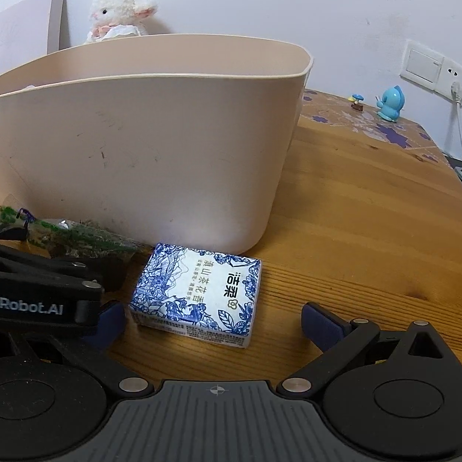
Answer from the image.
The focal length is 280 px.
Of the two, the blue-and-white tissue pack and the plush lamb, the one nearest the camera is the blue-and-white tissue pack.
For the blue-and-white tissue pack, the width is 0.06m.
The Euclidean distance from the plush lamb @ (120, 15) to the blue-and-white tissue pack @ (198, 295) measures 0.51m.
